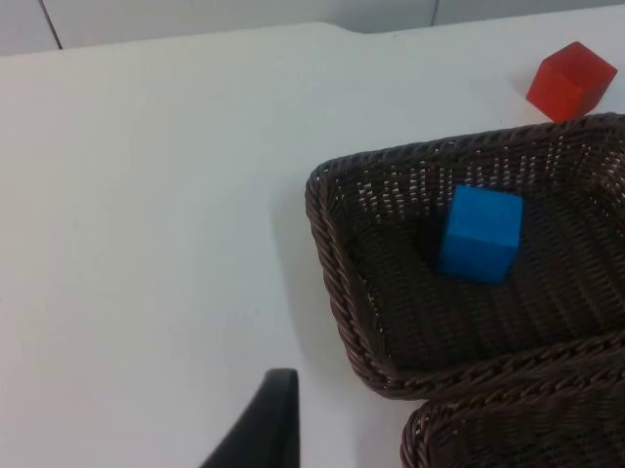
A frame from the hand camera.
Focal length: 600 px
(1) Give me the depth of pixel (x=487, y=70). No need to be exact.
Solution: 61 cm
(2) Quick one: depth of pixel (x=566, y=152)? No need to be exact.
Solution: 49 cm
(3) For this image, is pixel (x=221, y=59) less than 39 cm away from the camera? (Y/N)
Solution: N
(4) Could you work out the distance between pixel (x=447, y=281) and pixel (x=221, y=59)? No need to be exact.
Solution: 33 cm
